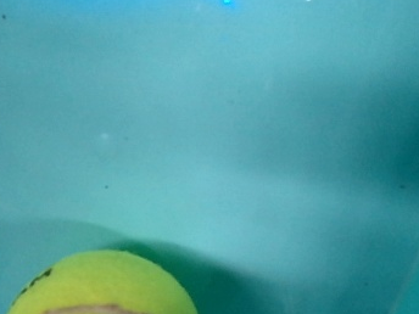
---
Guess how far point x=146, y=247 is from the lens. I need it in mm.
About 167 mm

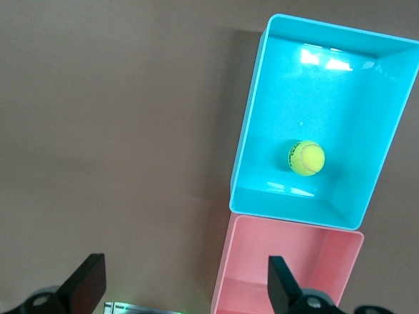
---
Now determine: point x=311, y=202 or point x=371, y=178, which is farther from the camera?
Point x=311, y=202

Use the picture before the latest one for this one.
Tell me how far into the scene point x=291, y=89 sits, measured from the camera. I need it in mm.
About 146 mm

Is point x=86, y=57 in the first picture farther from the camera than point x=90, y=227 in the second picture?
No

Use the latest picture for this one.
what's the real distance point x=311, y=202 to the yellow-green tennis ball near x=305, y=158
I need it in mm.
About 120 mm

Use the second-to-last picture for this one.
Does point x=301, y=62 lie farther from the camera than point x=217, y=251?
No

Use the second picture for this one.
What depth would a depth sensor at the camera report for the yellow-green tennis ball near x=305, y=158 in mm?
About 498 mm

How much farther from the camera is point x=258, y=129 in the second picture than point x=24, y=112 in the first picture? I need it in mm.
392 mm

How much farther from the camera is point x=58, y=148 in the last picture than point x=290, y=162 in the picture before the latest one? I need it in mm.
386 mm

